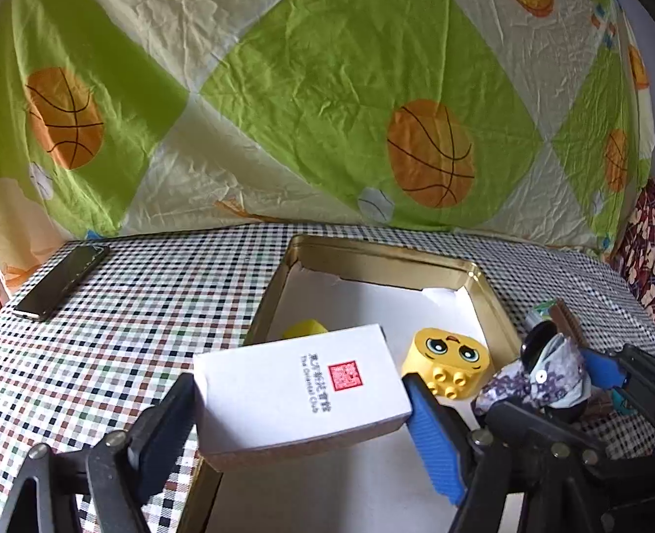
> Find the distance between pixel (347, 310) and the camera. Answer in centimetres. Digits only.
27.1
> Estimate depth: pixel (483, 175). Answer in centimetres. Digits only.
40.9
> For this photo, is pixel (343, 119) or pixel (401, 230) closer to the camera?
pixel (343, 119)
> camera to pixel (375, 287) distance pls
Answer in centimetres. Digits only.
31.0
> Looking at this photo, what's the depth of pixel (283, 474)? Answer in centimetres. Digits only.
13.5
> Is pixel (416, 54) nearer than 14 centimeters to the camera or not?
No
